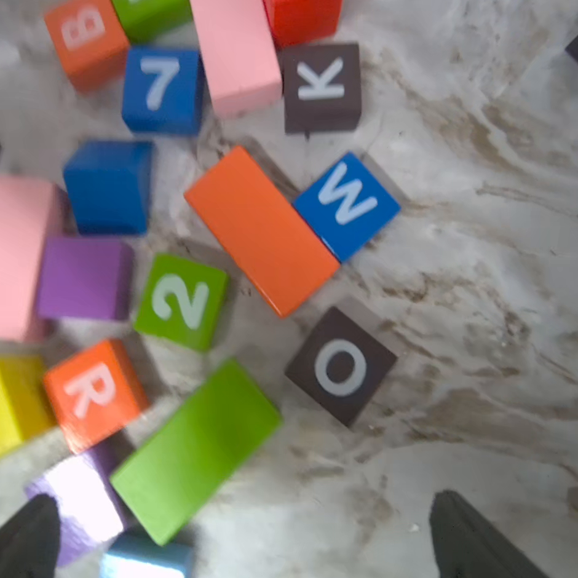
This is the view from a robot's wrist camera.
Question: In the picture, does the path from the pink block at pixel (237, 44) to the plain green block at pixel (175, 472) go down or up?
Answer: down

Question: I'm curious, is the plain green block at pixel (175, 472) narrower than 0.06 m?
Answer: Yes

